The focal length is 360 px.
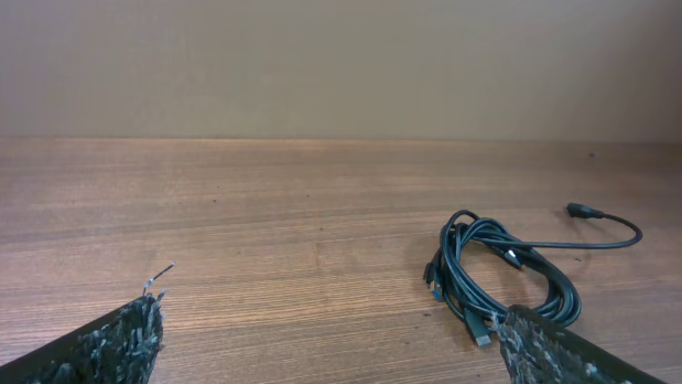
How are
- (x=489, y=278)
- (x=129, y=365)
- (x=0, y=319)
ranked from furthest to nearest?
(x=489, y=278) > (x=0, y=319) > (x=129, y=365)

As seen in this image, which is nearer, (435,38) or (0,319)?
(0,319)

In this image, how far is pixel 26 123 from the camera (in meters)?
0.529

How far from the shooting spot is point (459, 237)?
0.378 m

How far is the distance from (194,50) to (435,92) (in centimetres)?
40.3

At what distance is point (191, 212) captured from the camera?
0.416 metres

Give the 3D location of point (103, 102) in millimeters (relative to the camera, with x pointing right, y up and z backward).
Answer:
(-363, 137, -536)

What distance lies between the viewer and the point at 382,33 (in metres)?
0.565

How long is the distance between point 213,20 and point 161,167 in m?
0.222

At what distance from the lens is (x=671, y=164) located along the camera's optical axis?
0.711m

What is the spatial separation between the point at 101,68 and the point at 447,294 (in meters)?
0.555

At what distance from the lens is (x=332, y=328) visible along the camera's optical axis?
30.1 centimetres

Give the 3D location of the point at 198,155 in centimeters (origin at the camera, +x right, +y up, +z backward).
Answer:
(-21.5, 5.6, -53.8)

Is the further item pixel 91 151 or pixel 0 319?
pixel 91 151

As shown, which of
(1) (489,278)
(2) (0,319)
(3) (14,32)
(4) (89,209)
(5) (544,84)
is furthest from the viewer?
(5) (544,84)

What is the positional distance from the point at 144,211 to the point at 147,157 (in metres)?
0.144

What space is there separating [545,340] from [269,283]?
0.287 m

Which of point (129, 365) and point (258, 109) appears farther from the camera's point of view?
point (258, 109)

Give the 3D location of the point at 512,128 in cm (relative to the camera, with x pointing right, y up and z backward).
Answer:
(34.3, 12.6, -71.3)

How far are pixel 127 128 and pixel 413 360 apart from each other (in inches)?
21.34

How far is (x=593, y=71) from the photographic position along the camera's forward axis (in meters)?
0.678

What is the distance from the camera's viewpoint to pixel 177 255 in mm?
355

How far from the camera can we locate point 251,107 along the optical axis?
0.586 m
